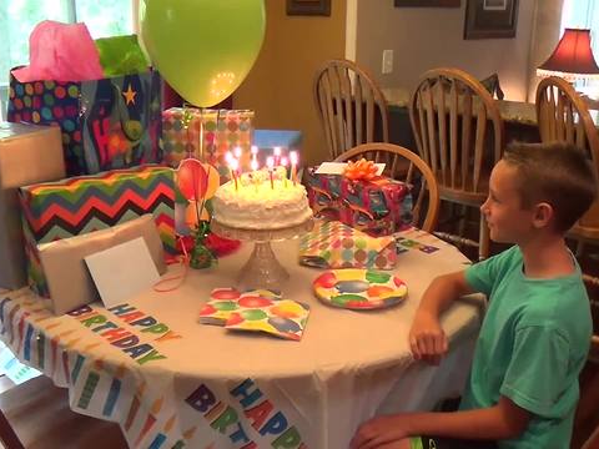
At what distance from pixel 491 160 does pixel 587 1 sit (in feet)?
11.7

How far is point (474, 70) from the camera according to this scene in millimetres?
4383

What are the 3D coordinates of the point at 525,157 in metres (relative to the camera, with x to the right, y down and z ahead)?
(0.41, -0.12, 1.24)

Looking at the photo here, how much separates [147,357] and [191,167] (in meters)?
0.54

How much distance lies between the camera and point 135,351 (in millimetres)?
1201

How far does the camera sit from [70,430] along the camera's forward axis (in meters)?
1.42

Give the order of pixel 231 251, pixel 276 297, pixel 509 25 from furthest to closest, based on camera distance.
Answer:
pixel 509 25 > pixel 231 251 > pixel 276 297

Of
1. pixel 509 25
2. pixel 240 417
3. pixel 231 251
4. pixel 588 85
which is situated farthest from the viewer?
pixel 588 85

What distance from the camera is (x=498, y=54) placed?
4.54 metres

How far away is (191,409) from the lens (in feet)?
3.80

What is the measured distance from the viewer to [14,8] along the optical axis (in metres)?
2.85

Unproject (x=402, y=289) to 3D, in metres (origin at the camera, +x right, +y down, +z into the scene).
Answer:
(0.22, 0.14, 1.45)

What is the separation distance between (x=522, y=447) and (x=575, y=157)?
20.7 inches

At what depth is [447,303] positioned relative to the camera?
4.69 feet

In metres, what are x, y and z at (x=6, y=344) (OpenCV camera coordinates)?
(-0.62, 0.26, 1.43)

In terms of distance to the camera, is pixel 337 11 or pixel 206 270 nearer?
pixel 206 270

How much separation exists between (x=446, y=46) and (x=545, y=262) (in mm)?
3076

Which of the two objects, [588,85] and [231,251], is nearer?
[231,251]

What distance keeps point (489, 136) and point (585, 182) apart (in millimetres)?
1938

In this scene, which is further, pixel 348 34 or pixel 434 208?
pixel 348 34

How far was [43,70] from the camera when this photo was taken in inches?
58.5

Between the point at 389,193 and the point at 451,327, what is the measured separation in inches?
18.7

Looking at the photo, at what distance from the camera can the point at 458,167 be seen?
2.80 meters
